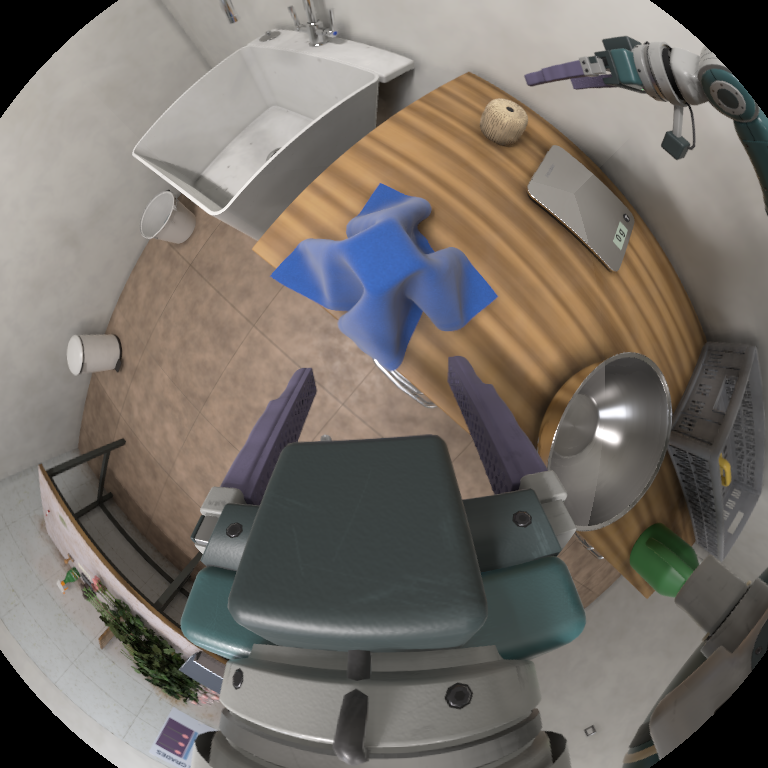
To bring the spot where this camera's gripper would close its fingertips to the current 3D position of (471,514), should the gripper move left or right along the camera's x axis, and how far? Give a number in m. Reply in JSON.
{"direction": "right", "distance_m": 0.022}

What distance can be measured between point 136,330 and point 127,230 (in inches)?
25.58

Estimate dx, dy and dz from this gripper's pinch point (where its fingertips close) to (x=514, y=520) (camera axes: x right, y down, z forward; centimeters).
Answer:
(3.1, 3.6, -11.6)

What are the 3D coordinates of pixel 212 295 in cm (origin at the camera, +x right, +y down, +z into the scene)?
(-91.9, -47.4, 126.4)

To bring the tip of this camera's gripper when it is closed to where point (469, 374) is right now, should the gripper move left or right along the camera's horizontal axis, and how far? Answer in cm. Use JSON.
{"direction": "right", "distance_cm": 4.6}

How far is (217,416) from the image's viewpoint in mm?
1351

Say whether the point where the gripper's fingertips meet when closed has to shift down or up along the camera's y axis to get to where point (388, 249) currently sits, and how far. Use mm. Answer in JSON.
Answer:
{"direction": "up", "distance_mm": 125}

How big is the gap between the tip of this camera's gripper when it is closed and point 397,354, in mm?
206

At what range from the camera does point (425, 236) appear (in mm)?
368

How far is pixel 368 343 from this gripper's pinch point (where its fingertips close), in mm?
182

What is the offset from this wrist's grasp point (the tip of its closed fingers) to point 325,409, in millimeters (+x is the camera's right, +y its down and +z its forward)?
(-279, 128, 1161)

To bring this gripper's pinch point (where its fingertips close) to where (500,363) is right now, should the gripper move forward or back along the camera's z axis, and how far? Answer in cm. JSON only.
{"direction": "forward", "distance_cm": 22.2}

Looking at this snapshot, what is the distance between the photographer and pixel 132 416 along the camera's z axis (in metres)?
1.376

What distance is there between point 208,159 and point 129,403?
64.01 inches

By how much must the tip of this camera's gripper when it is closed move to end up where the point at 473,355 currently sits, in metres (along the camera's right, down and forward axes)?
(0.131, -0.035, 0.222)

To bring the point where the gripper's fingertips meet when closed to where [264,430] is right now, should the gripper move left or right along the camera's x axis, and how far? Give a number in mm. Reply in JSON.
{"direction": "left", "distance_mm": 48}

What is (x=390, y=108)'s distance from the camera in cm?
56.6

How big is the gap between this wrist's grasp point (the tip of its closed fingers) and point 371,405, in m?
1.160

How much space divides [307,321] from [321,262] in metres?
1.024

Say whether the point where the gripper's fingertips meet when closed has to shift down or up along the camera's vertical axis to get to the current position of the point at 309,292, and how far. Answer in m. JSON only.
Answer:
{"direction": "up", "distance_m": 0.124}
